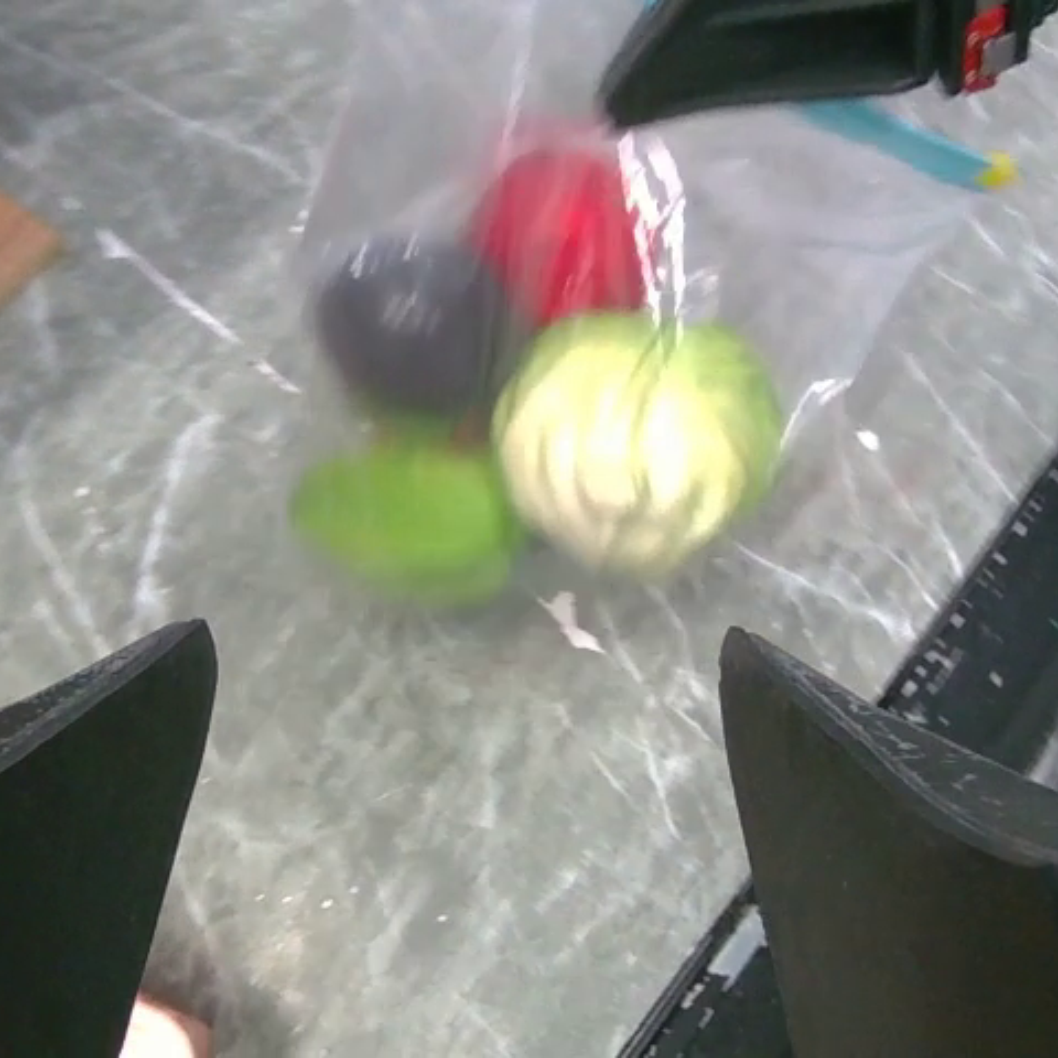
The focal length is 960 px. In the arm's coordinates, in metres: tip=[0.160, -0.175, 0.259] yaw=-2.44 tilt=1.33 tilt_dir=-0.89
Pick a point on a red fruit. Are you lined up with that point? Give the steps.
Red fruit: at (556, 230)
Spot straight below the gripper: (439, 851)
Gap right in the picture ≈ 0.030 m
Gap up in the picture ≈ 0.181 m
Picture right, in the arm's axes = (cos(yaw), sin(yaw)) = (cos(-2.44), sin(-2.44)) = (-0.764, -0.645)
Picture up, in the arm's axes = (-sin(yaw), cos(yaw)) = (0.645, -0.764)
Move = gap right * picture right + gap up * picture up = 0.030 * (-0.764, -0.645) + 0.181 * (0.645, -0.764) = (0.094, -0.158) m
Goal = tip + move = (0.160, -0.175) + (0.094, -0.158) = (0.254, -0.333) m
Length of the move = sqrt(0.094^2 + (-0.158)^2) = 0.184 m
Lined up (within 0.02 m)? 0.184 >= 0.02, so no
